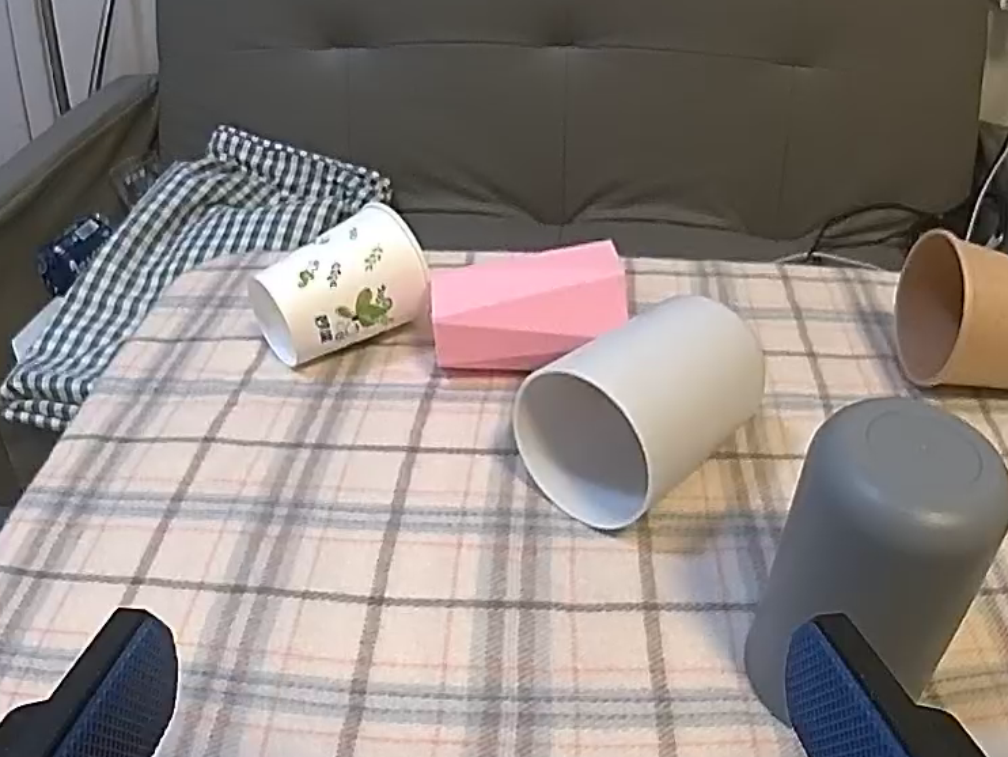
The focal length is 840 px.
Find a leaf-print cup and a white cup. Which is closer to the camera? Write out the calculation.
Leaf-print cup: at (341, 302), depth ≈ 42.1 cm
White cup: at (640, 407), depth ≈ 30.7 cm
Comparison: 30.7 < 42.1
Closer to the camera: white cup
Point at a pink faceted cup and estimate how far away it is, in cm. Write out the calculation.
Pixel: (522, 310)
Endpoints: (430, 325), (628, 298)
Size in pixels = √((628 − 430)² + (325 − 298)²) = 200 px
Real size ≈ 9.7 cm
Depth = focal length × real size ÷ size in pixels = 840 × 9.7 ÷ 200 = 40.7 cm
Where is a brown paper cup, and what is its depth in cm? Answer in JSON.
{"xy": [985, 330], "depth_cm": 37.5}
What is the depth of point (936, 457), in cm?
22.0
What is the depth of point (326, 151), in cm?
109.2
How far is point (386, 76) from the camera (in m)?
1.041
